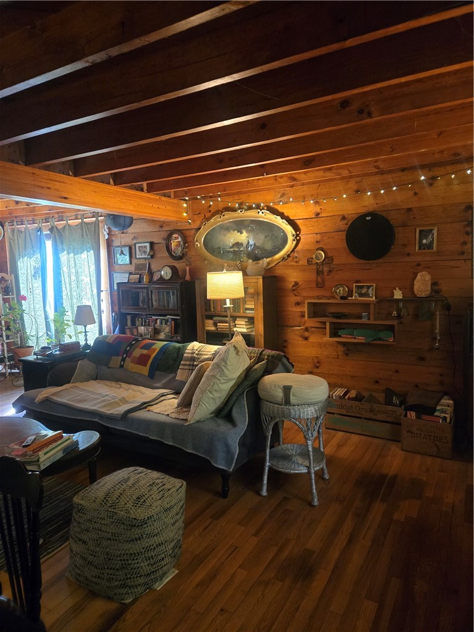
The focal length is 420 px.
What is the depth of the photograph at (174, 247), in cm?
484.6
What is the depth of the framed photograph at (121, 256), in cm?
503.0
